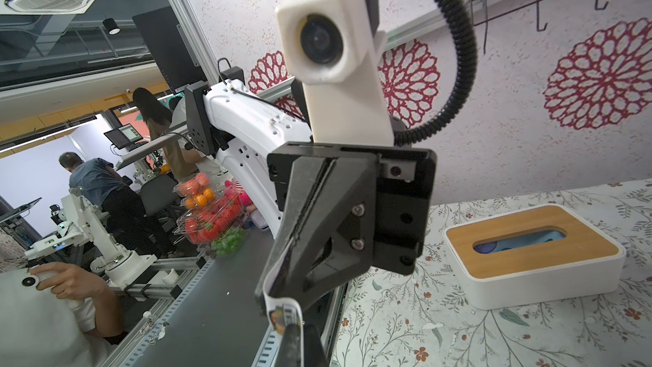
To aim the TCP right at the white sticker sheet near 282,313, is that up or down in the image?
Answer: up
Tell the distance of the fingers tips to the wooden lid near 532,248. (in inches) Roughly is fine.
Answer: 17
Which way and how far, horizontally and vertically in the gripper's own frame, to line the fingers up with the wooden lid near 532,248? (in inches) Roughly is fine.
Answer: right 13, down 5
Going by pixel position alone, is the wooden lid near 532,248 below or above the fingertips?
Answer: above
